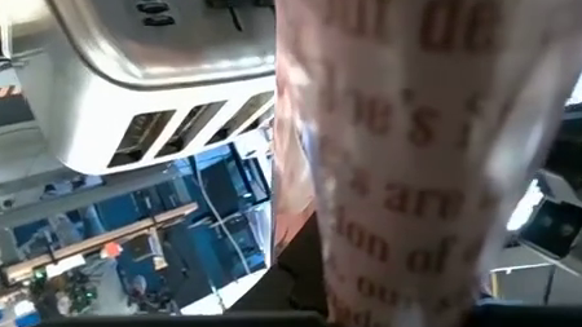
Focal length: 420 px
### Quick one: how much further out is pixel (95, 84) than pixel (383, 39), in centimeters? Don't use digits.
twenty-three centimetres

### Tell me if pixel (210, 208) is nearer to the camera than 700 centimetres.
yes

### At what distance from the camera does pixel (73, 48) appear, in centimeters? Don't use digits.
twenty-seven centimetres

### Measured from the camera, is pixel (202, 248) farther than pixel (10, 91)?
yes

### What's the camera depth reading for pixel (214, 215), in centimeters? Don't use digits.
three hundred seventy-four centimetres

